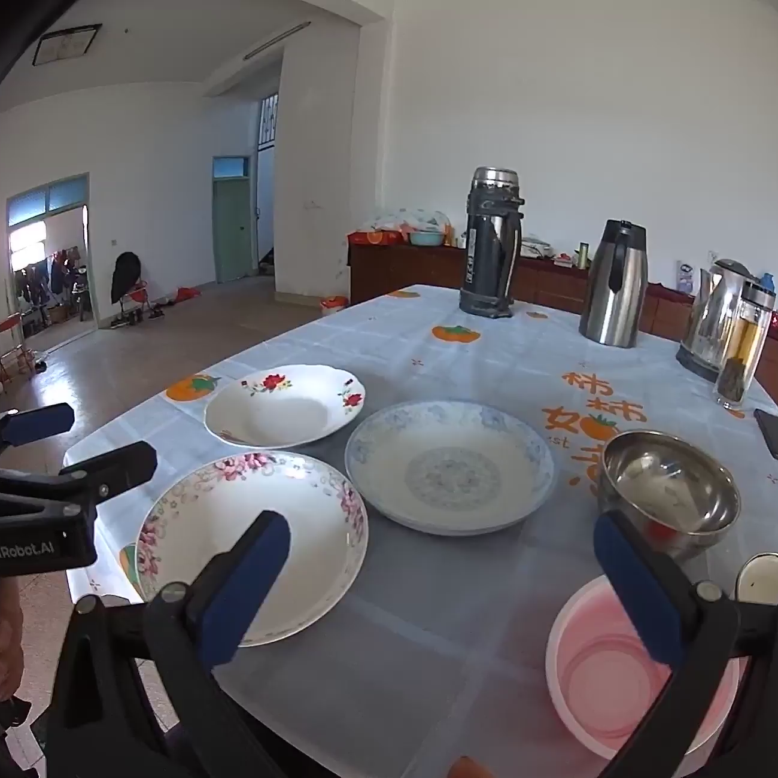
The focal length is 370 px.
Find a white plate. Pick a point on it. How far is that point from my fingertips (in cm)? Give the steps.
Where the fingertips would meet: at (443, 510), depth ≈ 12.9 cm
White plate: at (438, 465), depth ≈ 32.2 cm
Ahead = object depth - fingertip depth = 32.2 - 12.9 = 19.3 cm
Right of the fingertips ≈ -0.2 cm
Down from the fingertips ≈ 1.3 cm
Distance = √(ahead² + right² + down²) = √(19.3² + (-0.2)² + 1.3²) = 19.3 cm
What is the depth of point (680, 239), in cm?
198.1
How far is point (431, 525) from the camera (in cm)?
22.9
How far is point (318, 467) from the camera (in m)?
0.273
